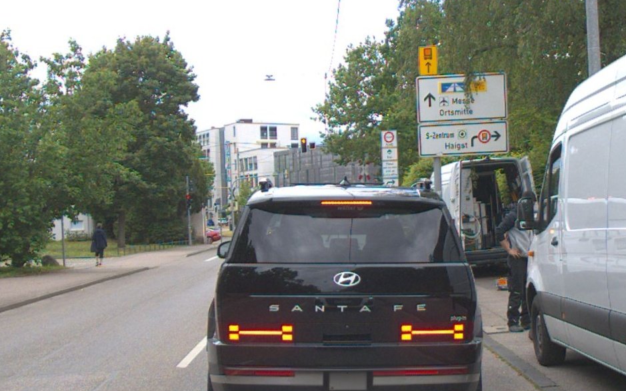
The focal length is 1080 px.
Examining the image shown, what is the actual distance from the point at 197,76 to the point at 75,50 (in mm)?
25896

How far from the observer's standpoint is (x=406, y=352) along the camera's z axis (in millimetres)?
6551

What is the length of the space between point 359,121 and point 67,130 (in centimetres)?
2972

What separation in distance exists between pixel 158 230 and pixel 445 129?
5104 centimetres

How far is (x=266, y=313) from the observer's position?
258 inches

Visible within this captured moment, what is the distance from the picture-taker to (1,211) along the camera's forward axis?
111 feet

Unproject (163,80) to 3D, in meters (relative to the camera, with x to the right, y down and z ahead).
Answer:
(-8.32, -6.13, 60.45)

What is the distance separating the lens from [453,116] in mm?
24021

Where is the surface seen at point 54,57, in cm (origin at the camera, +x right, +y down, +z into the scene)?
(-865, -440, 3649)

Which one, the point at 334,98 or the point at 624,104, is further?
the point at 334,98

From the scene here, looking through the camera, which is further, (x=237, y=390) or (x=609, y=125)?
(x=609, y=125)

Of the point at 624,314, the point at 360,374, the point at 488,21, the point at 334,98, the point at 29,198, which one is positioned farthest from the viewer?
the point at 334,98

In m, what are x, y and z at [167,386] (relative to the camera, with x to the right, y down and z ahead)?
(-1.32, 1.65, 9.79)

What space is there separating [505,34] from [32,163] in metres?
17.6

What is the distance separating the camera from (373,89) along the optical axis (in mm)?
63810

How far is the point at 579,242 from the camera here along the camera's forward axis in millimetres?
8951

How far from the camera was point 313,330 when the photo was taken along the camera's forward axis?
6.82m

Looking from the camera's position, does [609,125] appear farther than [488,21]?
No

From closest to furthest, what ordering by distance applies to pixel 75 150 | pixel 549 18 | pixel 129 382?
pixel 129 382 → pixel 549 18 → pixel 75 150

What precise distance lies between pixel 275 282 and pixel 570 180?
11.6ft

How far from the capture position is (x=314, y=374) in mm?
6538

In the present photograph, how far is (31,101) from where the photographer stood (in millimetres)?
36913

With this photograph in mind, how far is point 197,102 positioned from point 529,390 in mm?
54270
